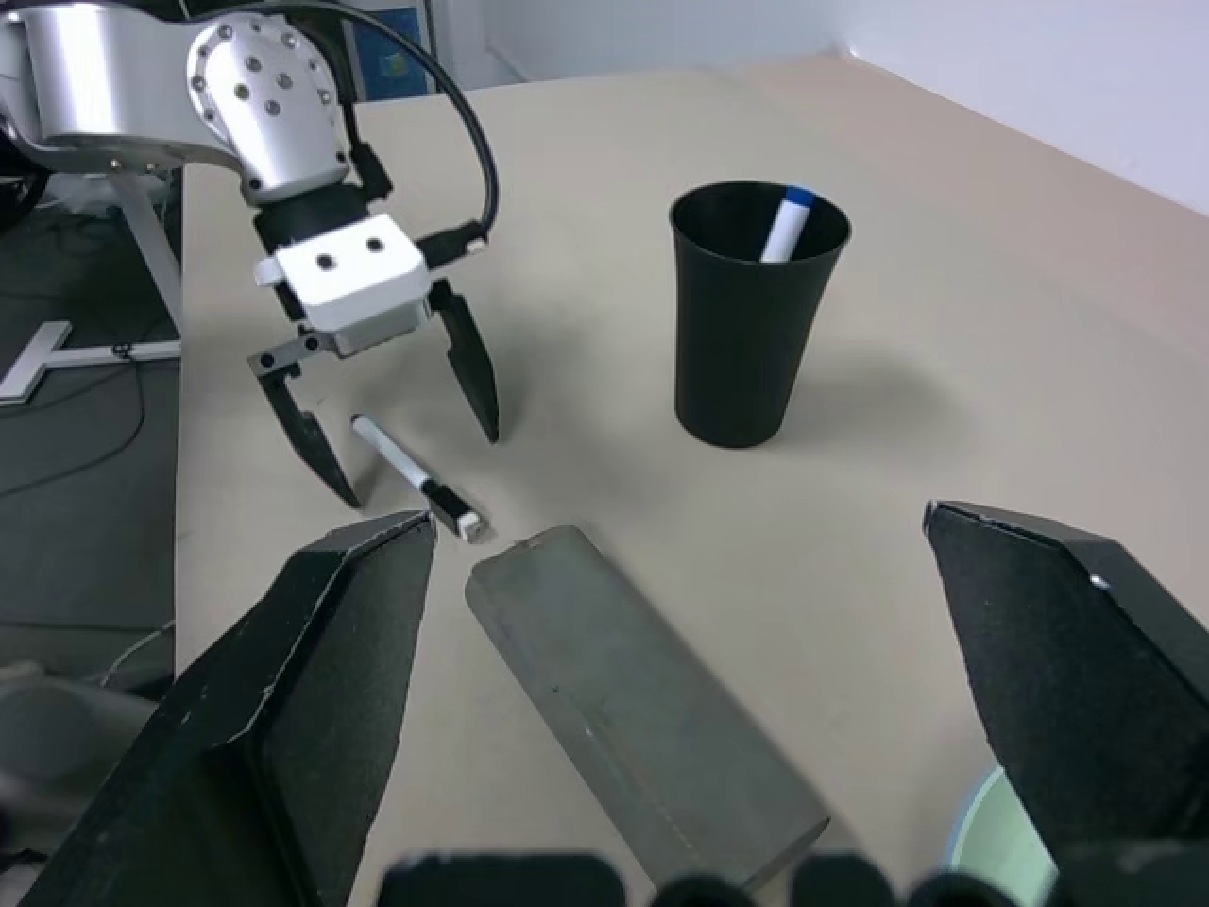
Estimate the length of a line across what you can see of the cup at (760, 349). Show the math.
Actual span ≈ 12.4 cm
Edges: (760, 184), (760, 443)
Span in pixels = 443 - 184 = 259 px
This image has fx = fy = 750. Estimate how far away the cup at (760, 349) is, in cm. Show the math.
Distance = focal length · actual span / span in pixels = 750 · 12.4 / 259 = 35.9 cm
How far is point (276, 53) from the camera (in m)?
0.288
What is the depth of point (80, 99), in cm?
26.0
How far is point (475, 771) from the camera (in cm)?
25.5
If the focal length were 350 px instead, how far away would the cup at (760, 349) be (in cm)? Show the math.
Distance = focal length · actual span / span in pixels = 350 · 12.4 / 259 = 16.8 cm
